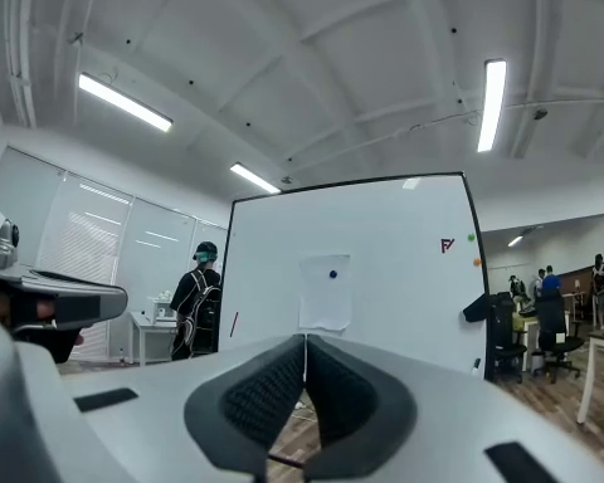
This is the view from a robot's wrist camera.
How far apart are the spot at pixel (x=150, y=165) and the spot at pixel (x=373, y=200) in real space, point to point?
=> ~12.5 ft
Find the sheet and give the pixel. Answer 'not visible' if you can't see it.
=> (x=327, y=291)
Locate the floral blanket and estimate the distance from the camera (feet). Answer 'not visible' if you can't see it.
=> not visible
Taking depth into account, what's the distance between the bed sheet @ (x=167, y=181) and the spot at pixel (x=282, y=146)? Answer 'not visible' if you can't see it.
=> not visible
